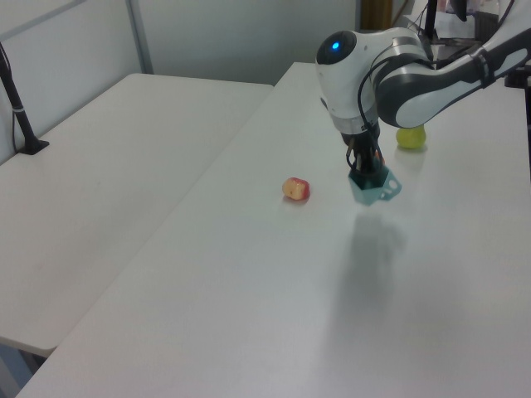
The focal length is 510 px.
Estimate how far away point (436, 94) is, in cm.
76.3
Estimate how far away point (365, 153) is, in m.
1.00
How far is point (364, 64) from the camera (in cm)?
82.2
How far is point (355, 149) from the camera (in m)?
0.98
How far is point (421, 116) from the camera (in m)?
0.78
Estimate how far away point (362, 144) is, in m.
0.97
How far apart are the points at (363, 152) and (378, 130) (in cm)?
5.0
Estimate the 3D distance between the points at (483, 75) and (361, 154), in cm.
28.8
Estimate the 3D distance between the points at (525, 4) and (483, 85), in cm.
12.4
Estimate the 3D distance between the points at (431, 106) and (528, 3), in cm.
19.6
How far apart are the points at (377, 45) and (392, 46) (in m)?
0.03
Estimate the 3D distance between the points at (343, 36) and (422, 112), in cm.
17.7
